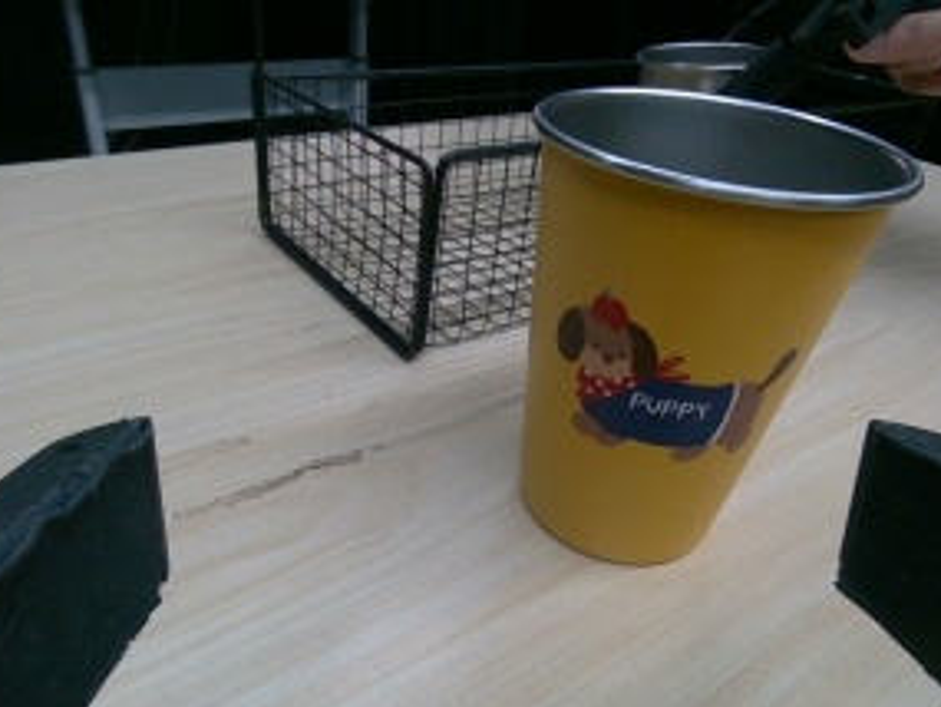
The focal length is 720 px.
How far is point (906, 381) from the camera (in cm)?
30.2
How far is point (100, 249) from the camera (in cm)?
34.3
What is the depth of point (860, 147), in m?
0.173
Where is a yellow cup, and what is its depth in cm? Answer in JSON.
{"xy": [718, 199], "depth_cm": 13.3}
